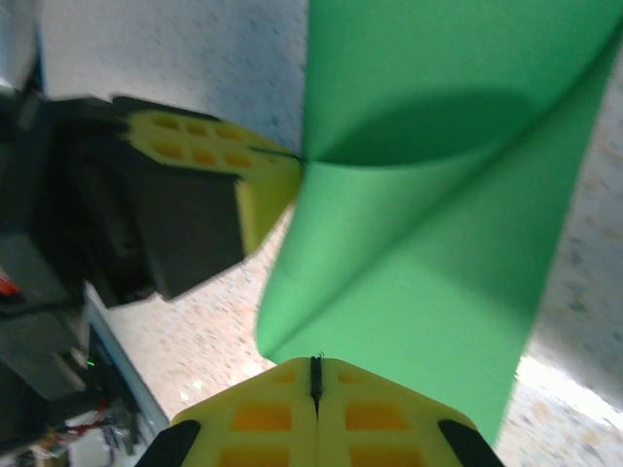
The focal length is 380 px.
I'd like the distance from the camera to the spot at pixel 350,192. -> 4.8 in
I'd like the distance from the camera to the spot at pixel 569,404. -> 3.8 in
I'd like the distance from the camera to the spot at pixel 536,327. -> 3.9 in
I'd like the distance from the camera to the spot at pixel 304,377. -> 3.1 in
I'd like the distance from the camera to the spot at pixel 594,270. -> 3.5 in
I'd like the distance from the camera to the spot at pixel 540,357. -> 3.9 in
